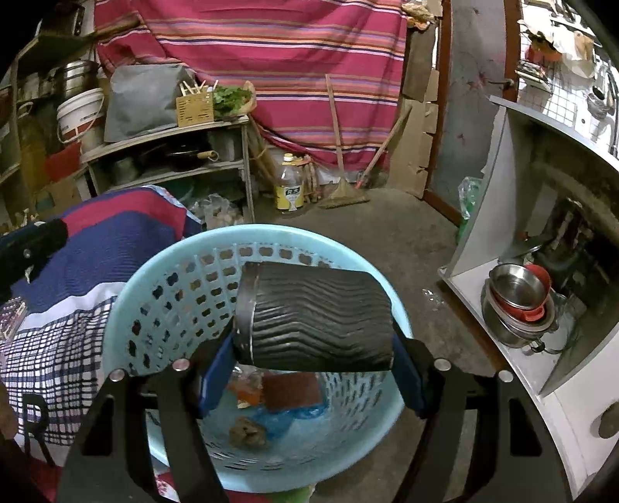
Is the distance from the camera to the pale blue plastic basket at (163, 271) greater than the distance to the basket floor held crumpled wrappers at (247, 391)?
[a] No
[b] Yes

a

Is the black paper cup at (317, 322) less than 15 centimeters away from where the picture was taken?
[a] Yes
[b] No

a

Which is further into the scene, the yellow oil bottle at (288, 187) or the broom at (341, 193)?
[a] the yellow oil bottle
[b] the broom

b

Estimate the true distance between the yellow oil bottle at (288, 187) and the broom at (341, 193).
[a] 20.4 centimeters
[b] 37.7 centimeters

b

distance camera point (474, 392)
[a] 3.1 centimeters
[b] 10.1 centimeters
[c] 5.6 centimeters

c

